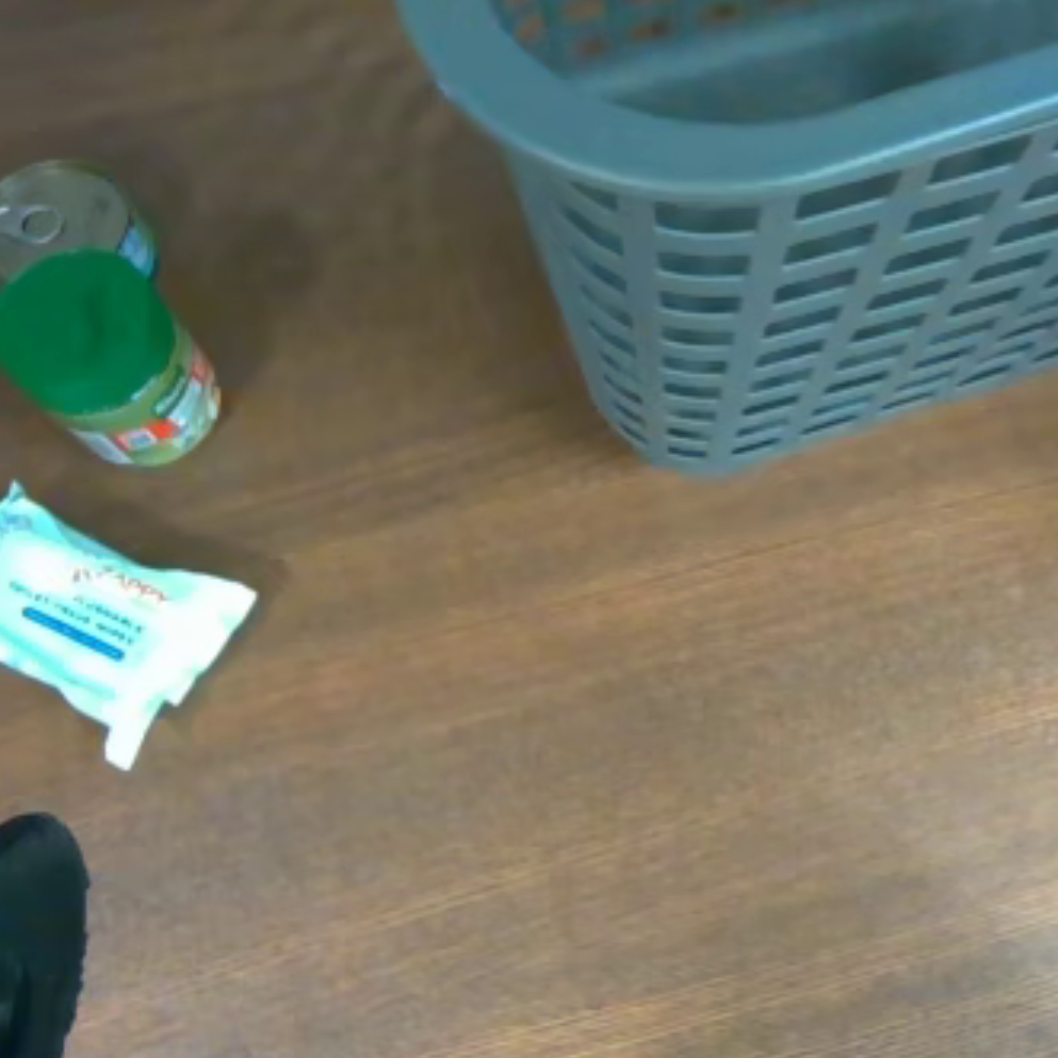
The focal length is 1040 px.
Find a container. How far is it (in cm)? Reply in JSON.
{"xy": [94, 346], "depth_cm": 41.5}
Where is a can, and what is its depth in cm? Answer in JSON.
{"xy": [52, 212], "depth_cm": 49.3}
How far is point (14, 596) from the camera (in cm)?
42.5
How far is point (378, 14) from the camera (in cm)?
59.1
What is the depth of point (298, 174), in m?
0.548
